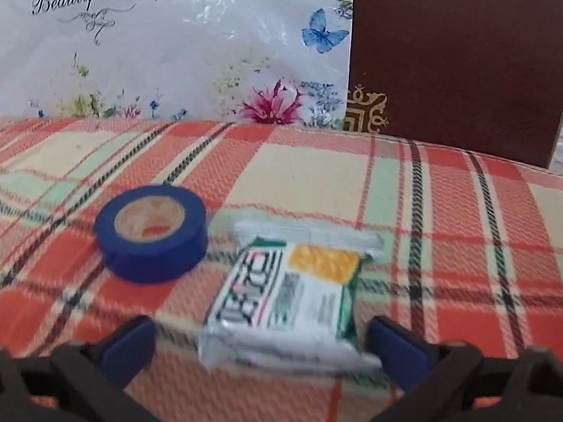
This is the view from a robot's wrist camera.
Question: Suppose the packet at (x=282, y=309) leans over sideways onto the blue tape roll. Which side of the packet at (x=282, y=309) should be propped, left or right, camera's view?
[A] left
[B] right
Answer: A

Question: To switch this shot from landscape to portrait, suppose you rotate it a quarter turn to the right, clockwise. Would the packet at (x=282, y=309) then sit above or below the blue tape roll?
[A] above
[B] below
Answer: B

